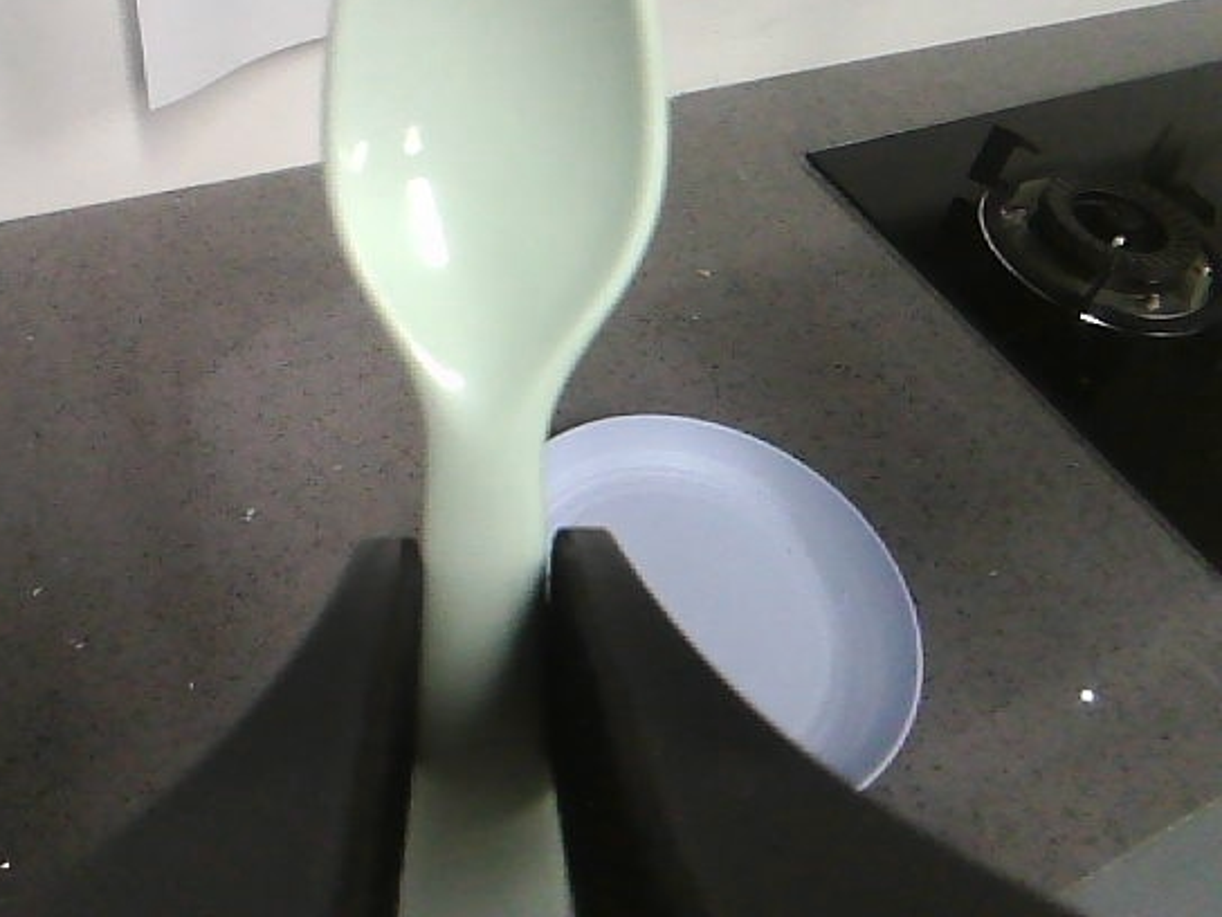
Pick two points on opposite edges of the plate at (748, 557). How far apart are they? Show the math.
True span ≈ 20.7 cm
Edges: (594, 423), (918, 705)
Span in the image = √((918 - 594)² + (705 - 423)²) = 430 px
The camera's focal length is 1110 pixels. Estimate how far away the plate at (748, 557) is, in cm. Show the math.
Depth = focal length × true span / span in the image = 1110 × 20.7 / 430 = 53.4 cm
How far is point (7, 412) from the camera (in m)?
0.613
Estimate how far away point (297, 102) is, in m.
0.751
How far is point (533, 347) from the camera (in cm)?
12.7
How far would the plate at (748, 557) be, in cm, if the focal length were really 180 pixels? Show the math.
Depth = focal length × true span / span in the image = 180 × 20.7 / 430 = 8.7 cm
